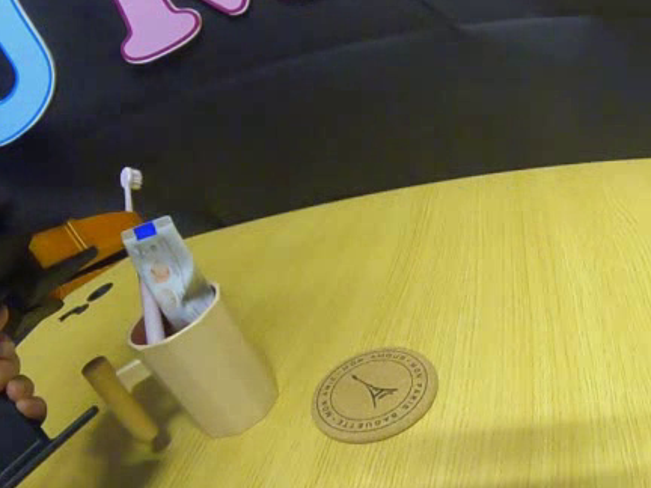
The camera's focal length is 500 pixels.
3D dist the toothpaste tube at [157, 258] to the beige cup at [214, 378] = 0.101 m
the beige cup at [214, 378] z-depth = 0.310 m
camera proximity the toothpaste tube at [157, 258] vs the yellow wooden table at [633, 404] = the yellow wooden table
proximity winner pixel [586, 106] vs the round brown coaster at [375, 393] = the round brown coaster at [375, 393]
front-most of the wooden handle at [118, 398], pixel [495, 178] = the wooden handle at [118, 398]
lens-to-pixel [329, 481] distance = 0.247 m
